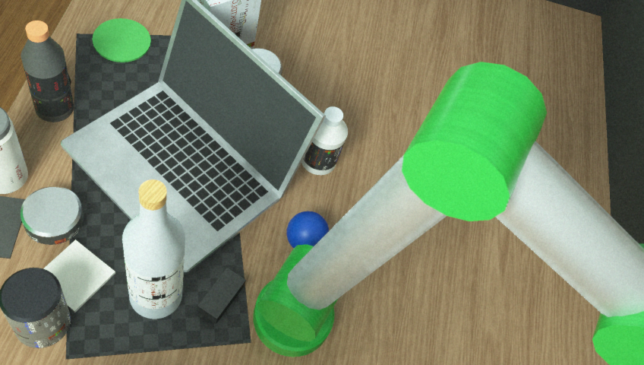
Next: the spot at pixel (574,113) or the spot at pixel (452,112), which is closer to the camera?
The spot at pixel (452,112).
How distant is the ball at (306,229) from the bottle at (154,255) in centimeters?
28 centimetres.
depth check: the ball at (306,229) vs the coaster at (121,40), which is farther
The coaster.
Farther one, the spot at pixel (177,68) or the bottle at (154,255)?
The spot at pixel (177,68).
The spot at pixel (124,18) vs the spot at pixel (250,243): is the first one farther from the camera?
Yes.
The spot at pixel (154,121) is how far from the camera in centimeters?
115 centimetres.
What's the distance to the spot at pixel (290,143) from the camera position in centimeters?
106 centimetres.
